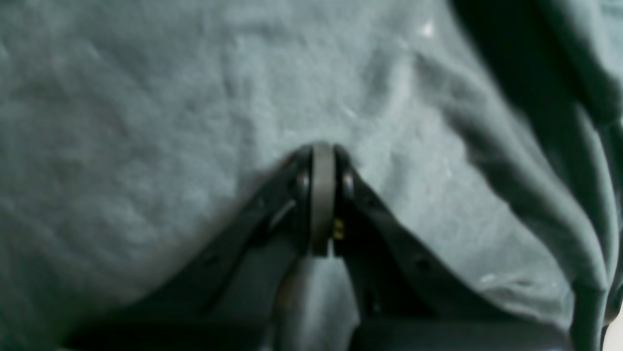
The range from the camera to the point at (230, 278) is 2.3 inches.
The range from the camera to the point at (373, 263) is 3.0 inches.
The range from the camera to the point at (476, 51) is 5.1 inches.
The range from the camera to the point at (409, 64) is 4.7 inches.
